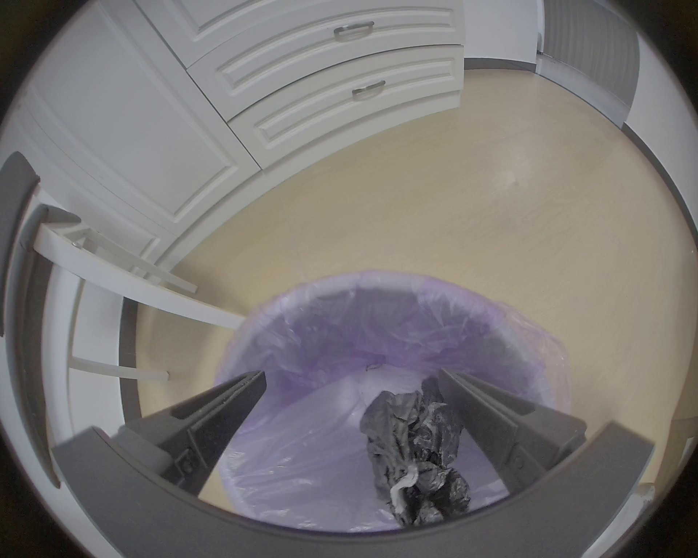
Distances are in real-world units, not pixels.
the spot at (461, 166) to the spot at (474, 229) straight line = 213 mm
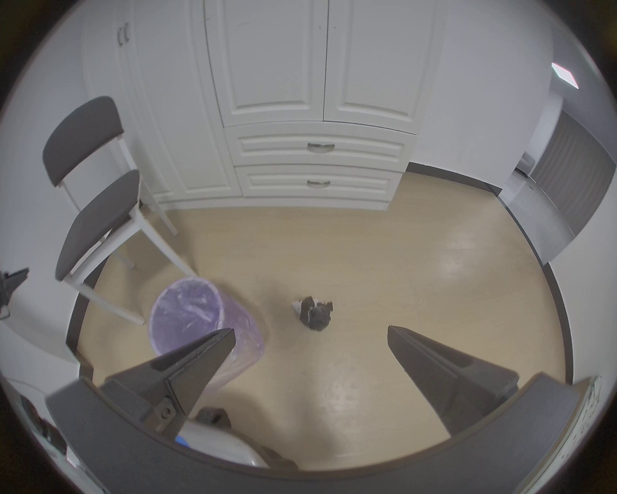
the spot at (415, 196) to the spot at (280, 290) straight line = 1058 mm
